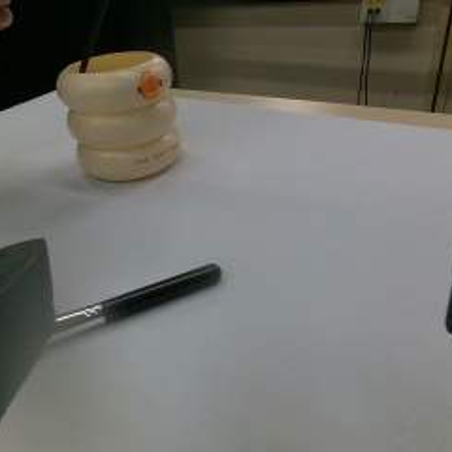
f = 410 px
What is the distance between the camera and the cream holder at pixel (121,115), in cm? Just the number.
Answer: 34.6
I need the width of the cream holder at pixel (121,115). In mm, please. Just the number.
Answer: 98
